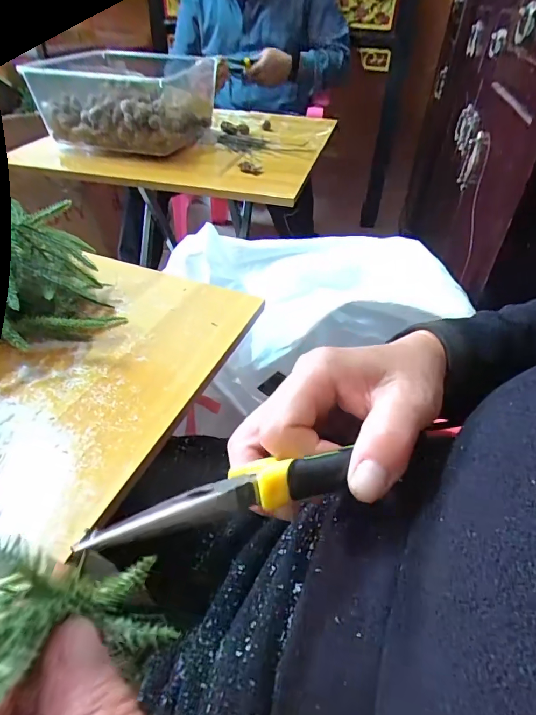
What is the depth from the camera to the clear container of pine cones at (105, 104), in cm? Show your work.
Edges: (17, 71), (215, 89)
Actual span across the line of sight ~ 42.5 cm
Apparent span = sqrt((215 - 17)**2 + (89 - 71)**2) = 199 px
Focal length ~ 430 px
Distance = focal length * actual span / apparent span = 430 * 42.5 / 199 = 91.8 cm
